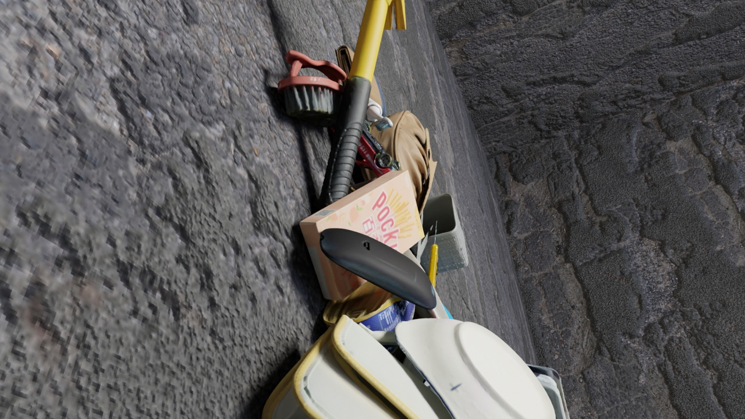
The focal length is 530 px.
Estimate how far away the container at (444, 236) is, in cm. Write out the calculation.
Edges: (433, 196), (446, 271)
True size across the line of sight ≈ 13.3 cm
Size in pixels = √((446 − 433)² + (271 − 196)²) = 76 px
Distance = focal length × true size ÷ size in pixels = 530 × 13.3 ÷ 76 = 92.8 cm
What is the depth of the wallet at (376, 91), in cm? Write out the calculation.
Edges: (335, 50), (386, 107)
True size across the line of sight ≈ 12.5 cm
Size in pixels = √((386 − 335)² + (107 − 50)²) = 76 px
Distance = focal length × true size ÷ size in pixels = 530 × 12.5 ÷ 76 = 87.2 cm
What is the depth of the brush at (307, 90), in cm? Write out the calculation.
Edges: (277, 83), (340, 100)
True size across the line of sight ≈ 7.4 cm
Size in pixels = √((340 − 277)² + (100 − 83)²) = 65 px
Distance = focal length × true size ÷ size in pixels = 530 × 7.4 ÷ 65 = 60.3 cm
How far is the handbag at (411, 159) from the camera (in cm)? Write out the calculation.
Edges: (372, 125), (423, 209)
True size across the line of sight ≈ 15.0 cm
Size in pixels = √((423 − 372)² + (209 − 125)²) = 98 px
Distance = focal length × true size ÷ size in pixels = 530 × 15.0 ÷ 98 = 81.1 cm
